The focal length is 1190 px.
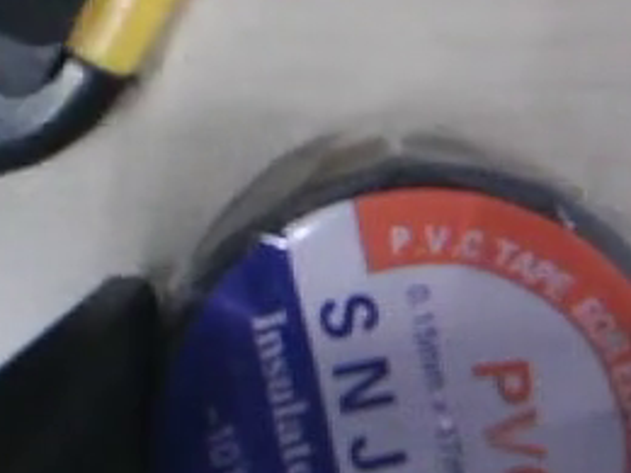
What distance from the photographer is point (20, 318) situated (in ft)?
0.422

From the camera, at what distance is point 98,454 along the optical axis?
4.04 inches

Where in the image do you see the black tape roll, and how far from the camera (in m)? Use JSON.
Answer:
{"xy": [433, 464], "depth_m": 0.111}

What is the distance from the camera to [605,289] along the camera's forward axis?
0.344 ft

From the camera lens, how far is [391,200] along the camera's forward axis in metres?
0.103

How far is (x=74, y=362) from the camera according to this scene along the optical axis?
10.0 centimetres

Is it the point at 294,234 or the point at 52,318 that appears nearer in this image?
the point at 294,234

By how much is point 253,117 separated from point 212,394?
29 mm

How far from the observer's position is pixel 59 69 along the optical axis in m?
0.109

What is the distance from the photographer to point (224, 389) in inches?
4.28

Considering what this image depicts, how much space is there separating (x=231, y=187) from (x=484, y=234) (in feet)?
0.102

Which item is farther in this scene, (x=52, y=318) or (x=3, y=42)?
(x=52, y=318)

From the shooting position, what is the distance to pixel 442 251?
0.343 ft

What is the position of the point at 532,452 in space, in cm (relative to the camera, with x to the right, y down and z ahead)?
(2.0, 1.9, 11.0)

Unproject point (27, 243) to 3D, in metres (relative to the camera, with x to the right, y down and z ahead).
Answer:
(-0.029, 0.001, 0.126)

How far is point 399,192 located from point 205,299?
0.019 m
